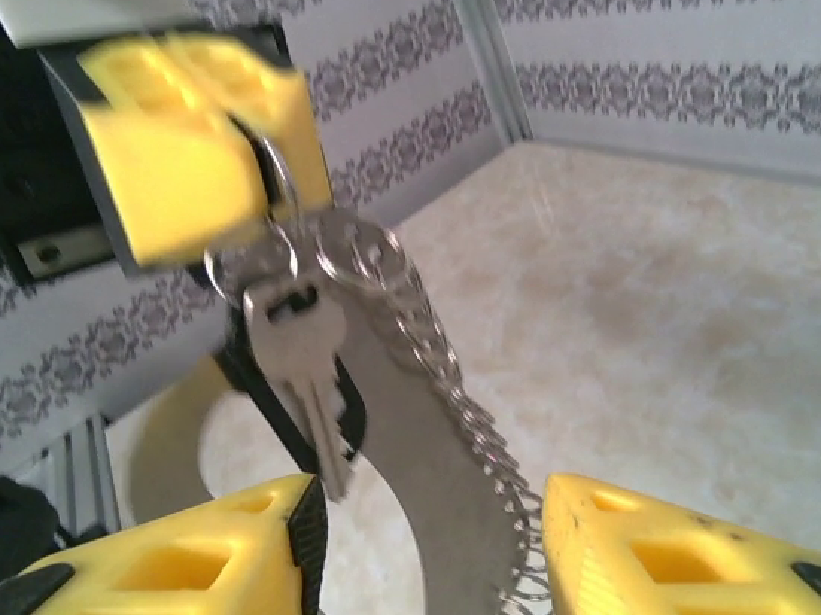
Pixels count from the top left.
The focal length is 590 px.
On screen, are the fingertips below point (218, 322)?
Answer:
Yes.
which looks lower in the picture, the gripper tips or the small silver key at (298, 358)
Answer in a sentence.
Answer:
The gripper tips are lower in the picture.
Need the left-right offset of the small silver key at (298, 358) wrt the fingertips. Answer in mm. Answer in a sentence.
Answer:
I need to move sideways to line up with the small silver key at (298, 358), and the move is 28 mm to the left.
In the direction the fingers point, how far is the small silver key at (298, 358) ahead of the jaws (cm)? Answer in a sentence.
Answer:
The small silver key at (298, 358) lies ahead of the gripper tips, along the gripper axis, by 3.4 cm.
